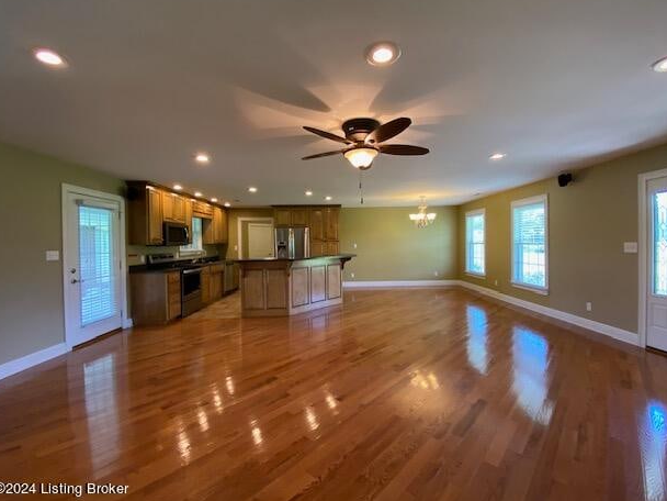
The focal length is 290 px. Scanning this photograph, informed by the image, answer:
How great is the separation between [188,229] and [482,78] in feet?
19.8

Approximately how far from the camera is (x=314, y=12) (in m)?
1.35

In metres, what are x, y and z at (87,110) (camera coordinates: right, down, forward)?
(-1.93, -1.10, 2.32)

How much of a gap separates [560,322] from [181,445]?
539 centimetres

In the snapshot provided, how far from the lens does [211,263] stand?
6771 millimetres

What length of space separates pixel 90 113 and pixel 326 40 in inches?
82.3

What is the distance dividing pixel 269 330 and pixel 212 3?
13.3 feet

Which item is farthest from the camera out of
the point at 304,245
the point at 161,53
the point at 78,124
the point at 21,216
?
the point at 304,245

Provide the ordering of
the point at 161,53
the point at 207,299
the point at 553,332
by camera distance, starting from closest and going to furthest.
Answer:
the point at 161,53 → the point at 553,332 → the point at 207,299

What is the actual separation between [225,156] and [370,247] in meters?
5.81

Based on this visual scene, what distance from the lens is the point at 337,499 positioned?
154cm

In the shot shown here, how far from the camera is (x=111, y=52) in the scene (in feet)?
5.30

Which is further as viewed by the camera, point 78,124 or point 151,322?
point 151,322

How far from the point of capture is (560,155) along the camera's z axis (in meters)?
3.66

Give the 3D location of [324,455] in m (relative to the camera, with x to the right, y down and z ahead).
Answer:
(-0.06, 1.29, 1.86)

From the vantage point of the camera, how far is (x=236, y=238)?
27.9ft

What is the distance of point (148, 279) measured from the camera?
5021mm

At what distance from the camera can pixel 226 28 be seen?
1.44m

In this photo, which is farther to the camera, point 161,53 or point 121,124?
point 121,124

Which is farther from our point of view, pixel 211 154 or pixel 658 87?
pixel 211 154

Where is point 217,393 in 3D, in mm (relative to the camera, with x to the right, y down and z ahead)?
(-1033, 1280, 2649)

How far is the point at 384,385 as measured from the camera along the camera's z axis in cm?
274

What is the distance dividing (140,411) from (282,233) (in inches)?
227
